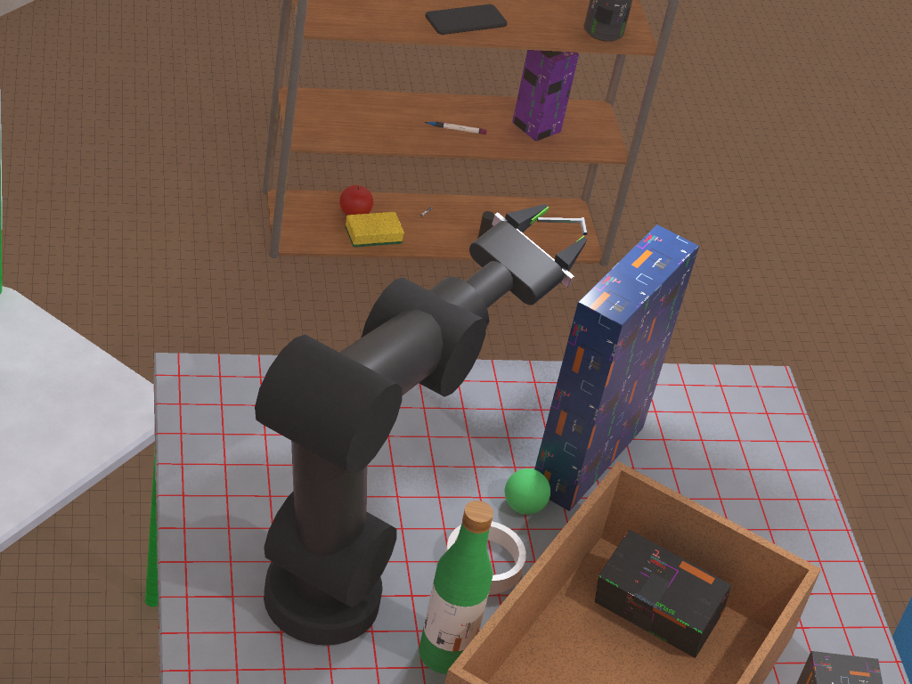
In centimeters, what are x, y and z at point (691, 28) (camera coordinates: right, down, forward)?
(61.1, -81.4, 483.0)

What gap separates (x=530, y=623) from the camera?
2.087m

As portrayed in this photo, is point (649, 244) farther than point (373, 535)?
Yes

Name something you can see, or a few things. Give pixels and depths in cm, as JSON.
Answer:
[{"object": "box", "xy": [613, 363], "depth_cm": 208.8}]

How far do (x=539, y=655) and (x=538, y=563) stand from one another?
0.123 meters

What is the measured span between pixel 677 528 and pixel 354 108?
1910 millimetres

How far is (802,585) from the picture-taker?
2.048 metres

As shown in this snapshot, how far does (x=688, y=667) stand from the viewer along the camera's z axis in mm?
2090

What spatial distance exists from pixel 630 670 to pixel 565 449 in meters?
0.275

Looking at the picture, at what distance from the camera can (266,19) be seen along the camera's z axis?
455.7cm

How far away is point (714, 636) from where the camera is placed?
2129mm

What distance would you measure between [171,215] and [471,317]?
6.484ft

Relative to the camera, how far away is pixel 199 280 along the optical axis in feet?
12.477

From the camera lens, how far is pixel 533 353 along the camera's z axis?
379.6 centimetres

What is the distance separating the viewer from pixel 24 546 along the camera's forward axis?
10.567 feet

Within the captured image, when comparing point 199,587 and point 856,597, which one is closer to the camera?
point 199,587

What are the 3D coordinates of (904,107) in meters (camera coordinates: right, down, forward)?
(1.133, -0.593, 4.703)

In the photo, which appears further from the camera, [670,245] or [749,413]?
[749,413]
